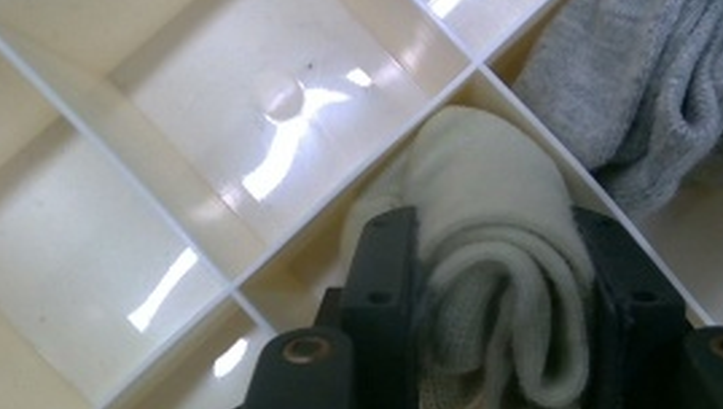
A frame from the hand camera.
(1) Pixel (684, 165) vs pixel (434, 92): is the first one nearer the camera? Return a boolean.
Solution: true
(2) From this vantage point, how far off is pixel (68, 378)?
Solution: approx. 14.8 cm
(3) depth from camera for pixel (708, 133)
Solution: approx. 8.0 cm
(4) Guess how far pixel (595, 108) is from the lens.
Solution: approx. 10.0 cm
